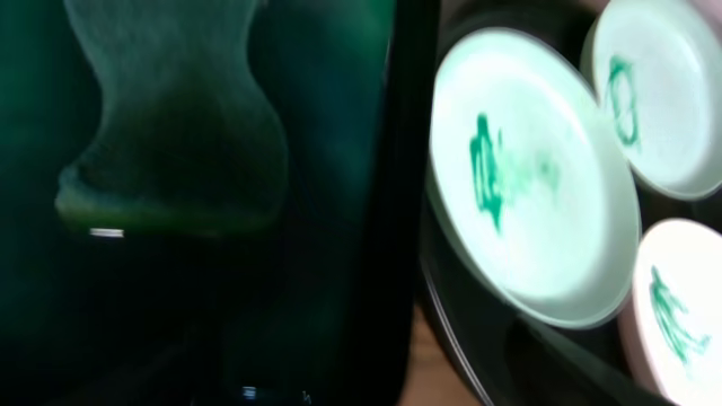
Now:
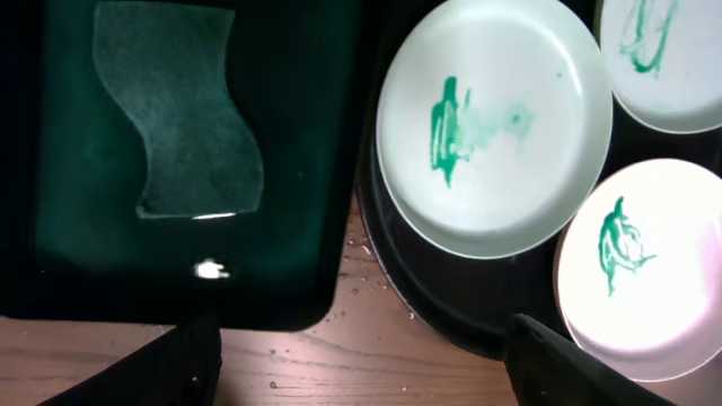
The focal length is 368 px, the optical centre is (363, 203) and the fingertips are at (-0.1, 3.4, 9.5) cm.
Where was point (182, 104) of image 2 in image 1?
[191, 39]
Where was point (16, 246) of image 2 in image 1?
out of view
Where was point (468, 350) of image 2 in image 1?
out of view
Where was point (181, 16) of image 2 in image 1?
out of view
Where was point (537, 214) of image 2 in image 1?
[590, 279]
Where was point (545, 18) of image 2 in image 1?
[550, 80]
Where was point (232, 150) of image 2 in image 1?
[248, 123]
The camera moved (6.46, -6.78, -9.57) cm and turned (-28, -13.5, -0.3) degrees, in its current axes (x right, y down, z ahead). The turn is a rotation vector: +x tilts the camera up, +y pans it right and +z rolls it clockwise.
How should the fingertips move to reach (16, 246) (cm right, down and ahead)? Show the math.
Same point in image 1: out of view, so can't triangulate
Depth ≈ 20.8 cm
Right of the camera ≈ -19.9 cm
Down from the camera ≈ 2.5 cm
Offset = (right, down, depth) − fingertips = (-19.9, 2.5, 20.8) − (-0.1, 3.4, 9.5) = (-19.8, -0.9, 11.3) cm
Between the fingers? no
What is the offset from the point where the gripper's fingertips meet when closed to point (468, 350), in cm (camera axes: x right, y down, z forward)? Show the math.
Same point in image 1: out of view, so can't triangulate
Depth ≈ 29.0 cm
Right of the camera ≈ 8.4 cm
Down from the camera ≈ 11.7 cm
Offset = (right, down, depth) − fingertips = (8.4, 11.7, 29.0) − (-0.1, 3.4, 9.5) = (8.5, 8.3, 19.5) cm
Between the fingers? no
